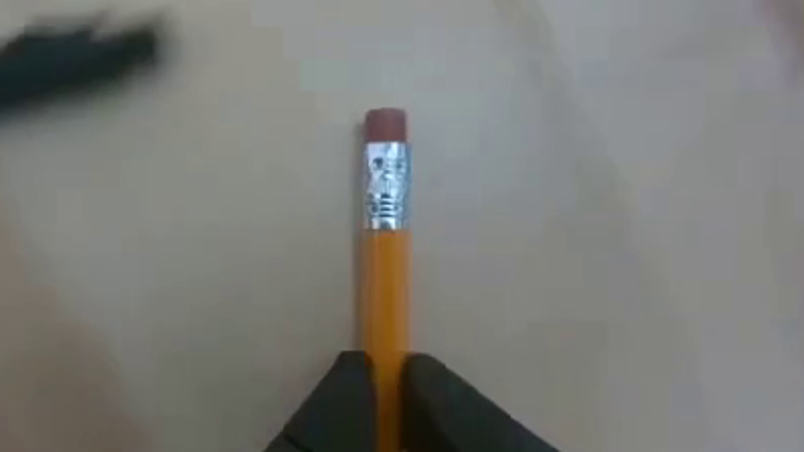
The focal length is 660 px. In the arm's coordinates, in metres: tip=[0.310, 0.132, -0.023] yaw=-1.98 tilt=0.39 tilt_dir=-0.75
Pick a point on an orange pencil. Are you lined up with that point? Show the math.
Orange pencil: at (381, 282)
Going straight down, the gripper lands at: (381, 377)
Offset right in the image ~ -0.003 m
Offset up in the image ~ 0.016 m
Image right, in the arm's axes = (cos(yaw), sin(yaw)) = (cos(-1.98), sin(-1.98)) = (-0.398, -0.917)
Image up, in the arm's axes = (-sin(yaw), cos(yaw)) = (0.917, -0.398)
Move = offset right * image right + offset up * image up = -0.003 * (-0.398, -0.917) + 0.016 * (0.917, -0.398) = (0.016, -0.004) m
Target = tip + move = (0.310, 0.132) + (0.016, -0.004) = (0.326, 0.128) m
Length of the move = sqrt(0.016**2 + (-0.004)**2) = 0.016 m
Lined up (within 0.02 m)? 0.016 < 0.02, so yes
